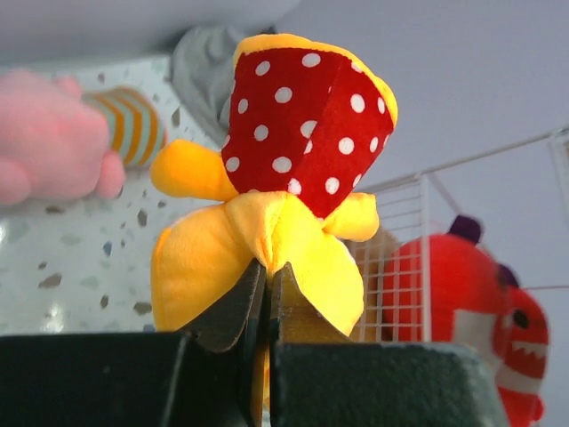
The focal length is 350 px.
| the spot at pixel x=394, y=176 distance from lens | 75.8 cm. |
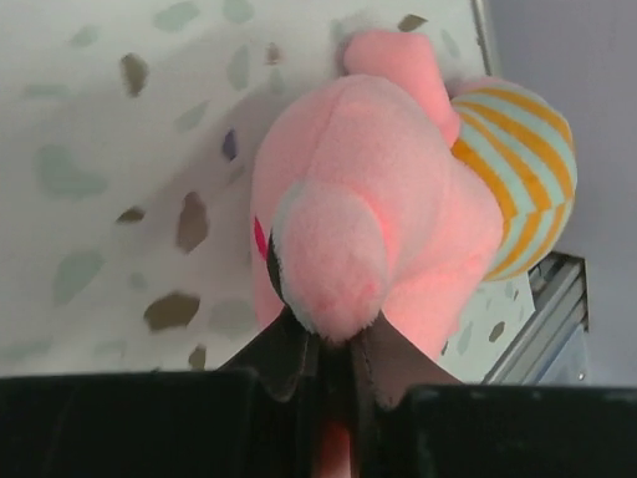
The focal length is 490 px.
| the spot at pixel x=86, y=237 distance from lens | 15.9 cm. |
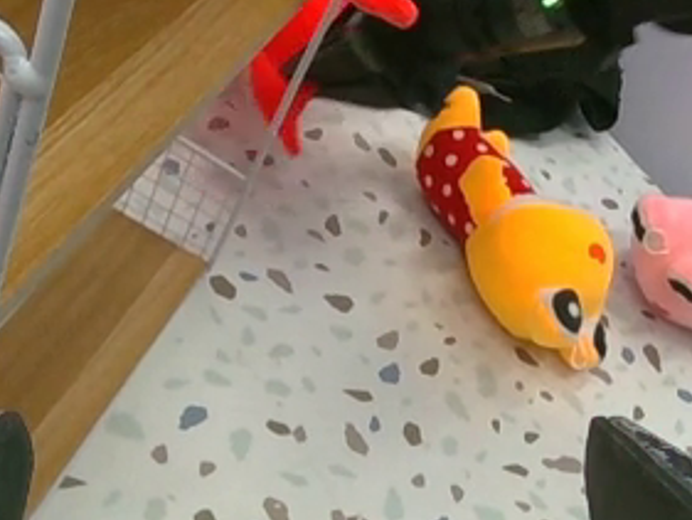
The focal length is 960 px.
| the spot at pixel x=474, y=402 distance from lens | 59.3 cm. |
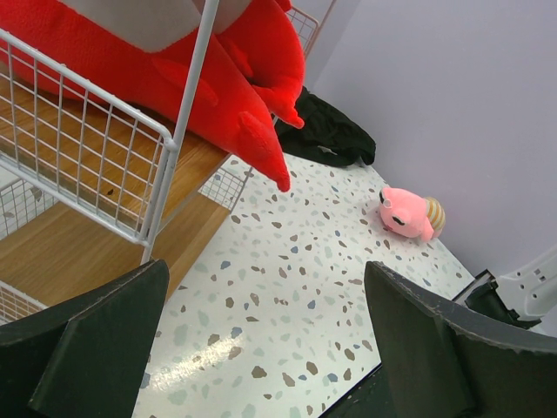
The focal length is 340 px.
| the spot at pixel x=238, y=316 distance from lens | 45.6 cm. |
